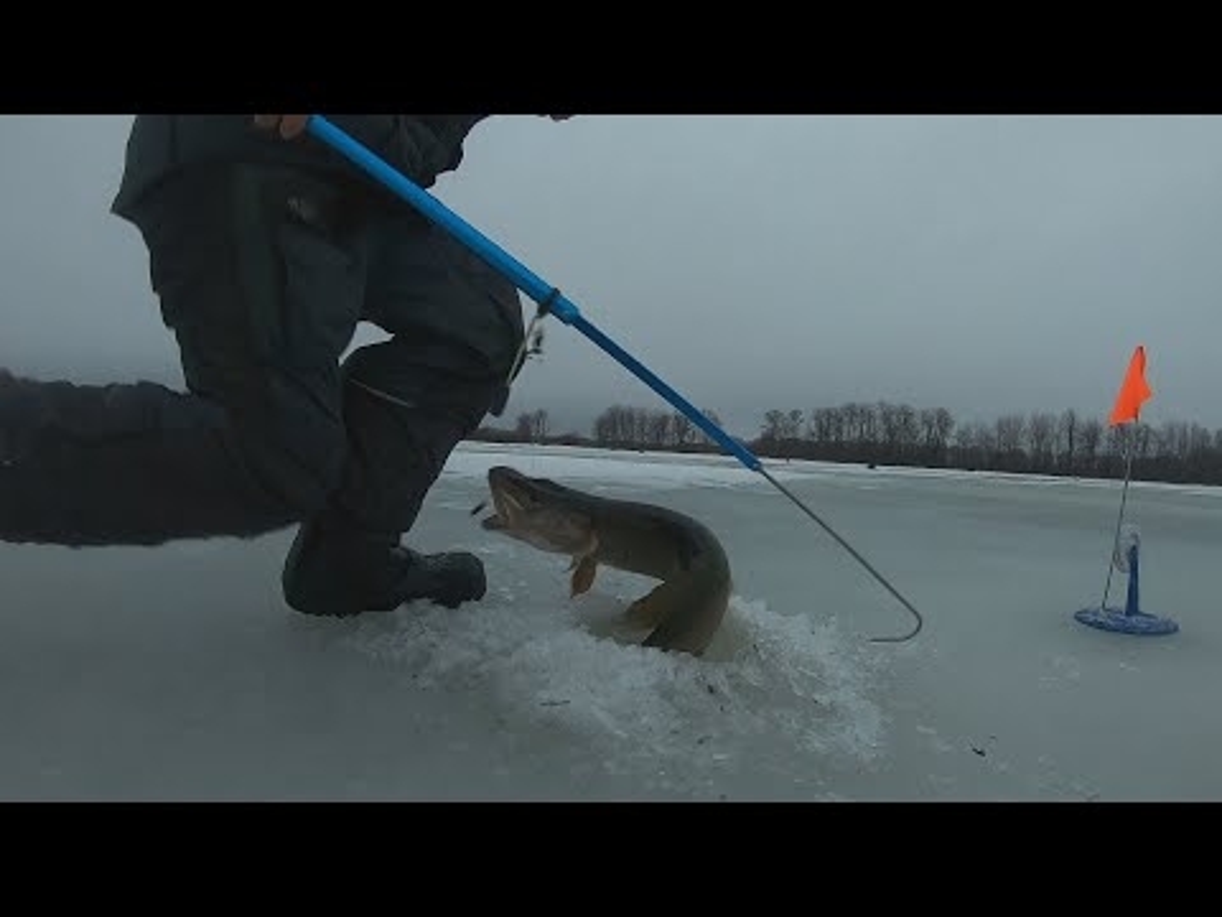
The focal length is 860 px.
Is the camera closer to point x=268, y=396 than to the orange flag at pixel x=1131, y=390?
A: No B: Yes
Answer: B: Yes
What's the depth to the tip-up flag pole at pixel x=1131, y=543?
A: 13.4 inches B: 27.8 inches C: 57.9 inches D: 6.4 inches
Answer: C: 57.9 inches
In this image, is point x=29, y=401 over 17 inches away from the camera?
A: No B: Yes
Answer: B: Yes
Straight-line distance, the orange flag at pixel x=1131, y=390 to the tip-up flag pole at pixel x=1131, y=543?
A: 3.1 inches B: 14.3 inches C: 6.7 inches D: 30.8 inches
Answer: B: 14.3 inches
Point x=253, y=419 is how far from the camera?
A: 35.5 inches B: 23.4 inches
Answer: A: 35.5 inches
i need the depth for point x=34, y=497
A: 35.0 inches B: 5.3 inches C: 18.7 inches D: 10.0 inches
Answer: A: 35.0 inches
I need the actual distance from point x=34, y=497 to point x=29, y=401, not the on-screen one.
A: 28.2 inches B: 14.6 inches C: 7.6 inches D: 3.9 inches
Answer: D: 3.9 inches
